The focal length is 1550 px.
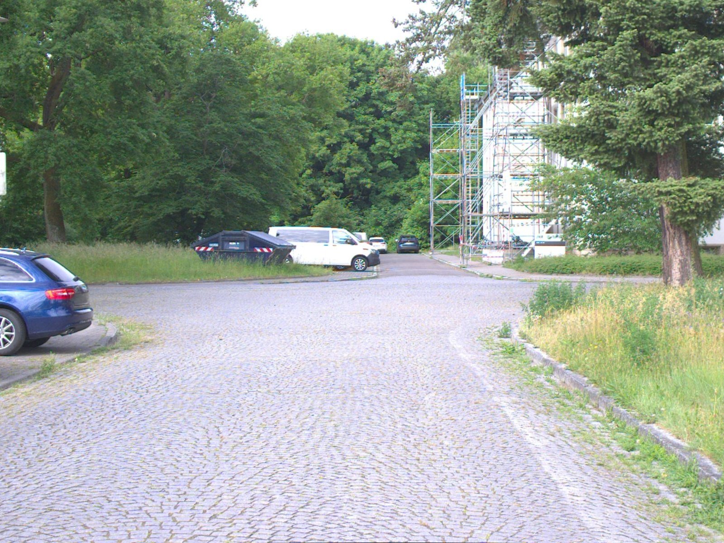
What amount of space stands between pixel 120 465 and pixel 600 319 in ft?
40.8

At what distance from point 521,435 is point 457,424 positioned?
77 cm

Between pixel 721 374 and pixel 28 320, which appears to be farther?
pixel 28 320

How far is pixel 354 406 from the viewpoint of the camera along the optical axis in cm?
1417

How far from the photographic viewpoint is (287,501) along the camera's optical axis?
891 centimetres

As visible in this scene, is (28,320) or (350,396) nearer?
(350,396)

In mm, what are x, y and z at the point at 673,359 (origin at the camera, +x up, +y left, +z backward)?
(-826, -2940, -14586)

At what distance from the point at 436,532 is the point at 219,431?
4.18 meters

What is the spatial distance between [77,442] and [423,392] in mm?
5100

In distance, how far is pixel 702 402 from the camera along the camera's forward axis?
12679 millimetres

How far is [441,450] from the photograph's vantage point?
11176 mm

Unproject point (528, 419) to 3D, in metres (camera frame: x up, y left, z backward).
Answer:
(-1.26, -1.43, -13.26)

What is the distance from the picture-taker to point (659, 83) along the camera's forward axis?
27.7 meters

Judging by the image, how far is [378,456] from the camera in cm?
1087

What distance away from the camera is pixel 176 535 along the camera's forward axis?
7.93 m

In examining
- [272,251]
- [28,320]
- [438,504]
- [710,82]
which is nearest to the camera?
[438,504]

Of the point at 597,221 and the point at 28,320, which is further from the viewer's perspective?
the point at 597,221

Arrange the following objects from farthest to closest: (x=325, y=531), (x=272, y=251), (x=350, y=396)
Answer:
(x=272, y=251)
(x=350, y=396)
(x=325, y=531)

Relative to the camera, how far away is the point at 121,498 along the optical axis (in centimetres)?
897

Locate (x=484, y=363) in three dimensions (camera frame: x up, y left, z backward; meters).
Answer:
(-1.14, -1.54, -19.37)

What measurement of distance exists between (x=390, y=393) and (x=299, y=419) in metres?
2.58

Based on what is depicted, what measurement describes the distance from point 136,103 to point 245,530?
68366mm

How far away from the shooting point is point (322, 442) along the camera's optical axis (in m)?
11.5
